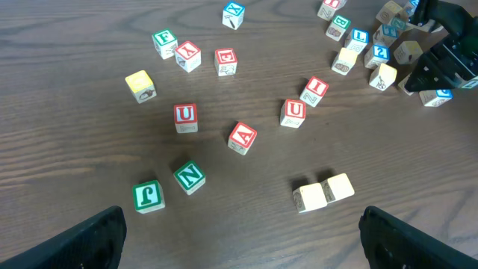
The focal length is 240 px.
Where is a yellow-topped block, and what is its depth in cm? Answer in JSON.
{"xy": [138, 81], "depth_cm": 34.5}
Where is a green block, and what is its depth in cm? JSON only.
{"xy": [190, 175], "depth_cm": 30.0}
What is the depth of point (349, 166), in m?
0.367
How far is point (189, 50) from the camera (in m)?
0.380
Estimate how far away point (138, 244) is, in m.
0.289
